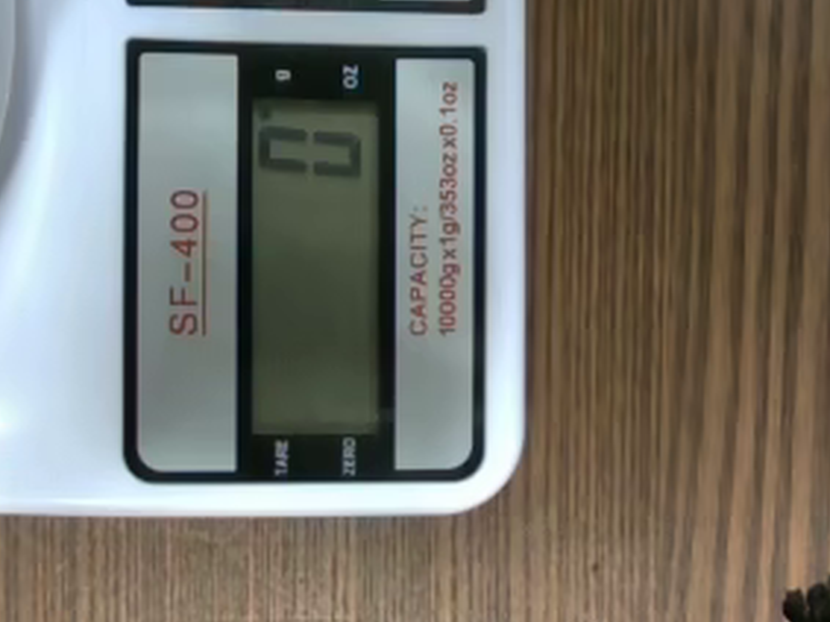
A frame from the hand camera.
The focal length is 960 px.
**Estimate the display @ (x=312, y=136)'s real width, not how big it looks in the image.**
20 millimeters

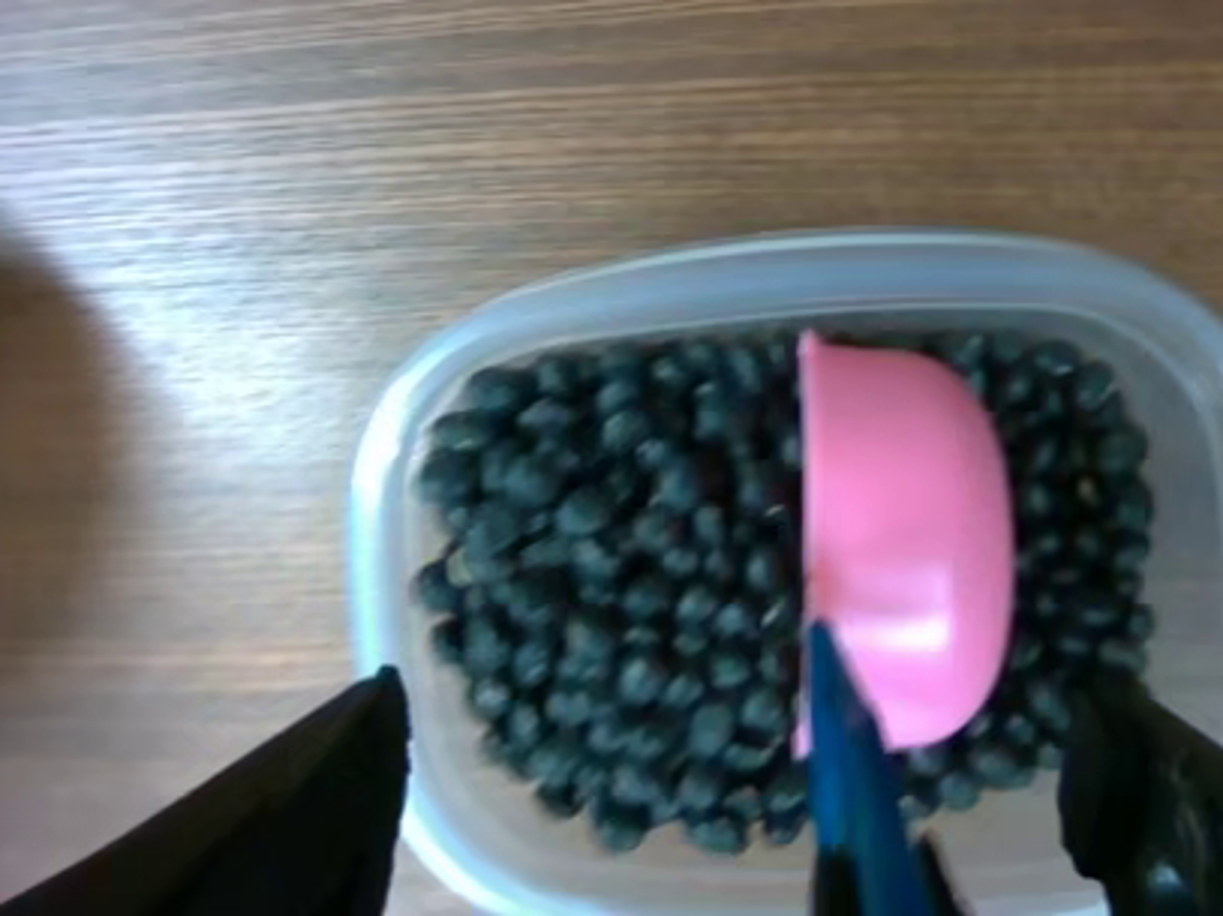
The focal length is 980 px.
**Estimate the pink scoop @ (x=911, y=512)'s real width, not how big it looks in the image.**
36 millimeters

